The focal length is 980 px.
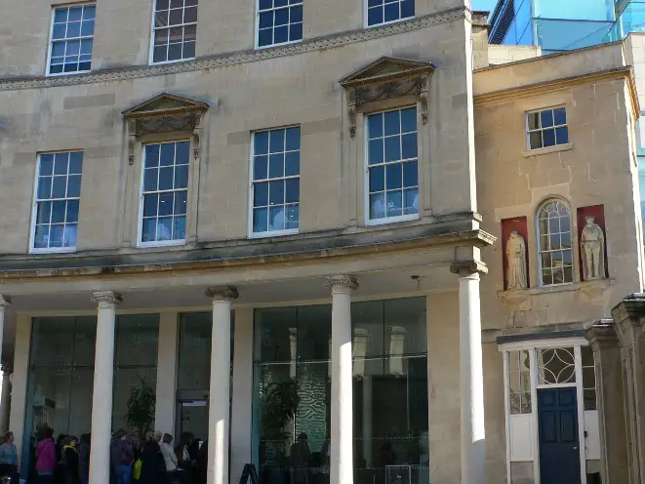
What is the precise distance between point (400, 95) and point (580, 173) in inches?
170

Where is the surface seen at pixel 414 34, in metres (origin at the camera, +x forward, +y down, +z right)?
(21.65, -4.64, 2.05)

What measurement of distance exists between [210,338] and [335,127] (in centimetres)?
622

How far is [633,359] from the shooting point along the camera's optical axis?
11.9 meters

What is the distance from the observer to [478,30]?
2551cm

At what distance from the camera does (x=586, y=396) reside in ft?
65.4

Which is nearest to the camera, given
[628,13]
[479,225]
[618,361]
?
[618,361]

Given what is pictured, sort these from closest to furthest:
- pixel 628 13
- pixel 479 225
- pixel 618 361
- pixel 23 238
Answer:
pixel 618 361
pixel 479 225
pixel 23 238
pixel 628 13

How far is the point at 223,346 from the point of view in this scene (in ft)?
70.6

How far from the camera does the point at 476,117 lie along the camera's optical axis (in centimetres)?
2243

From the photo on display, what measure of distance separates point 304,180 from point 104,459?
7.54 metres

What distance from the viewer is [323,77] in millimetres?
22564

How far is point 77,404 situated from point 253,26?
10.6 metres

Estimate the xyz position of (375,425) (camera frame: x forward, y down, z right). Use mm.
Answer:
(21936, 4088, 1179)

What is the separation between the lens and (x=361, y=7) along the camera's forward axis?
22638mm

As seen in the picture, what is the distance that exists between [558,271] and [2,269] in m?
13.0

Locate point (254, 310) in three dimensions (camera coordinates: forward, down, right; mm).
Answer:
(23773, 1652, -1640)

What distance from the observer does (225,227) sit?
2265cm

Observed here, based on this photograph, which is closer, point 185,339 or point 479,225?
point 479,225

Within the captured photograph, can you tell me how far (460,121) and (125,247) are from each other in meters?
8.45

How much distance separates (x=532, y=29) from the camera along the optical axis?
111ft

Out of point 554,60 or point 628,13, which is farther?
point 628,13
